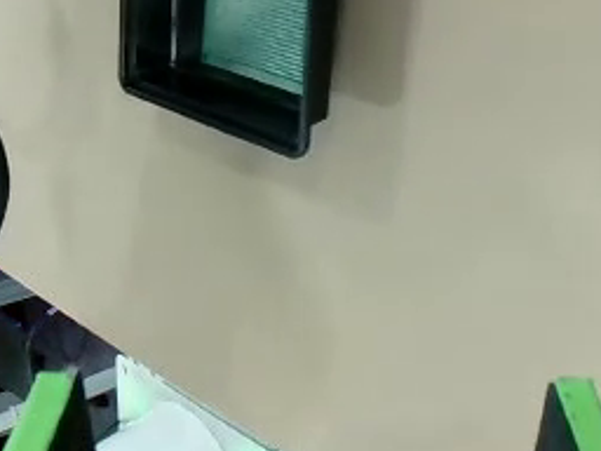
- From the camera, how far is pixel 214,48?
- 17.2in
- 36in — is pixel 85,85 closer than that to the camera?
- Yep
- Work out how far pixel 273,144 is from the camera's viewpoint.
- 15.3in
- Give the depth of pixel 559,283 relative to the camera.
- 13.5in
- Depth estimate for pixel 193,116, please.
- 16.6in
